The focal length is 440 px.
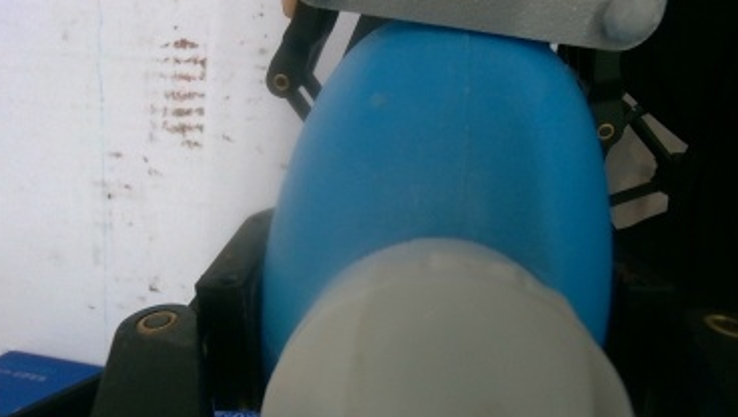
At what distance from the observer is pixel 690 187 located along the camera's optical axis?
429 mm

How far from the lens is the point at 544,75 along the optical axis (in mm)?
78

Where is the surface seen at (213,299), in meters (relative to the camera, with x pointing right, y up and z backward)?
(-0.027, -0.016, -0.076)

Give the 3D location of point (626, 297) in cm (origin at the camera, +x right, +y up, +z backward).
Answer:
(4.6, -1.6, -7.7)

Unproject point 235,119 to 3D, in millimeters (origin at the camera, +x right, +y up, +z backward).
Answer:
(-94, 63, -304)

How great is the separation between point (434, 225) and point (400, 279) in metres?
0.015

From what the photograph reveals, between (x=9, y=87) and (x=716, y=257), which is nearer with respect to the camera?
(x=9, y=87)

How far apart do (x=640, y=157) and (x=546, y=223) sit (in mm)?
1006

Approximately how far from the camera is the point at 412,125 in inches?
2.97

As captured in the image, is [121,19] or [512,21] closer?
[512,21]

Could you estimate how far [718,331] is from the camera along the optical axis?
0.222 ft

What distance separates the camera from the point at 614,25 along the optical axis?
0.258ft

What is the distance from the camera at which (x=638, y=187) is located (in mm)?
897

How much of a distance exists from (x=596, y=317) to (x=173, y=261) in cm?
31.2

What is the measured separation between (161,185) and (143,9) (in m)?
0.121

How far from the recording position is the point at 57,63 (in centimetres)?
30.2

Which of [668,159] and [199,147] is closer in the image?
[199,147]

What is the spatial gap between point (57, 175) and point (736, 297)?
598mm

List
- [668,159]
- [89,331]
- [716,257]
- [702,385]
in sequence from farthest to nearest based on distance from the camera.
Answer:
[668,159]
[716,257]
[89,331]
[702,385]

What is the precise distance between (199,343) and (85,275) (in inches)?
12.81

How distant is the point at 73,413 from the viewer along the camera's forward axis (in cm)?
6.7

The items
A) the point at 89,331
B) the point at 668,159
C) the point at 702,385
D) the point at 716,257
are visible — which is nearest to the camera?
the point at 702,385

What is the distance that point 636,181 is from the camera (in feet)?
3.031
